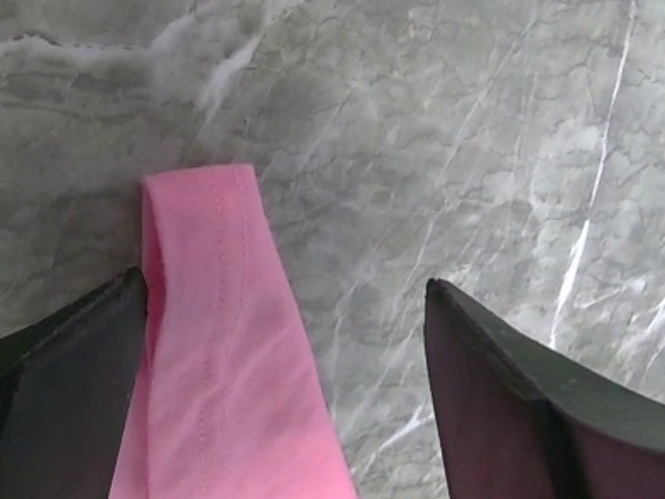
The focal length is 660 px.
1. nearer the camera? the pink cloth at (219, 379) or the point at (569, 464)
The point at (569, 464).
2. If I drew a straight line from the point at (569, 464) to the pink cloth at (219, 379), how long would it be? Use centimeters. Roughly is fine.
12 cm.
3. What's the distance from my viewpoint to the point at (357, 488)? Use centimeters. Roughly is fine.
22 cm.
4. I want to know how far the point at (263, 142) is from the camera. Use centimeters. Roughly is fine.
16 cm.
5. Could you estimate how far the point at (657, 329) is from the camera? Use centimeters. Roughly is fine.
27 cm.
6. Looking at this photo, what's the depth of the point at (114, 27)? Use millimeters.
137 mm.
